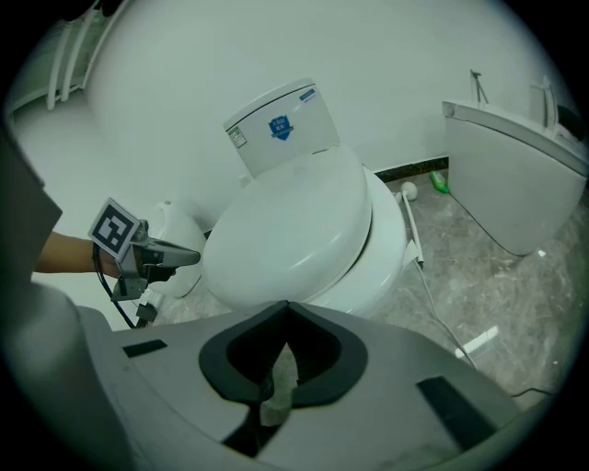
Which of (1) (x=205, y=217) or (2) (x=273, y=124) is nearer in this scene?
(2) (x=273, y=124)

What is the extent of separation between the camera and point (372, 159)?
75.0 cm

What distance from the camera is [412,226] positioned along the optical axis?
50.7 centimetres

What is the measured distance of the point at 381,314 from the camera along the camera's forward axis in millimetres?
379

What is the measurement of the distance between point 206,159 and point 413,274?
1312mm

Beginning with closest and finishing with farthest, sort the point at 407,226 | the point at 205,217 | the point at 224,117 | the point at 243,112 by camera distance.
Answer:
the point at 243,112 < the point at 407,226 < the point at 224,117 < the point at 205,217

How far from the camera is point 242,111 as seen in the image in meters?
0.344

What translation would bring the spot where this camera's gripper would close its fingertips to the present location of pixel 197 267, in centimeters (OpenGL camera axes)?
(-73.4, -21.1, -85.6)

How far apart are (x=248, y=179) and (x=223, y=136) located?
33.1 centimetres

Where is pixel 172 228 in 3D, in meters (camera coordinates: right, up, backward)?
(-0.831, 0.037, -0.800)

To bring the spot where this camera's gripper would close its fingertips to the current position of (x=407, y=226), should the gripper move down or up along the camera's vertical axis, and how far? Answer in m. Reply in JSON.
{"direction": "up", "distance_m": 0.087}

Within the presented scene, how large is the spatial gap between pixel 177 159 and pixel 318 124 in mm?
1072

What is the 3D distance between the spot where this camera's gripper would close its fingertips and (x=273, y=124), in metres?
0.476

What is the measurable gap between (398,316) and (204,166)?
4.375ft

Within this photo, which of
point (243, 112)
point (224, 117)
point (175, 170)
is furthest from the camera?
point (175, 170)

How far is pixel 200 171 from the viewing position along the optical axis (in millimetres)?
879

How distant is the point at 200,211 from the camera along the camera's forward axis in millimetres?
1139

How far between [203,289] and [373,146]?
4.859 ft

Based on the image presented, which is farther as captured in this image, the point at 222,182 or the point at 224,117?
the point at 222,182

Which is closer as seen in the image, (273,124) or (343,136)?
(273,124)

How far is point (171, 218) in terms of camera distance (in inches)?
31.87

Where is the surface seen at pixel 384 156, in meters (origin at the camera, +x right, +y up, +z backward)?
(0.593, 0.492, -0.722)

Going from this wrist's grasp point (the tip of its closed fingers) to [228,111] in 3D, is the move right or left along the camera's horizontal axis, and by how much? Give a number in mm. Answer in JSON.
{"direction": "left", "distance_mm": 358}

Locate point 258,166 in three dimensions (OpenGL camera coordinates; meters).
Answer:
(-0.119, 0.246, -0.466)

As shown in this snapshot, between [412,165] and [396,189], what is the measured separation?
0.235 m

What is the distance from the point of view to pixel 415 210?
58.3 cm

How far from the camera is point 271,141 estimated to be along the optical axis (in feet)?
1.319
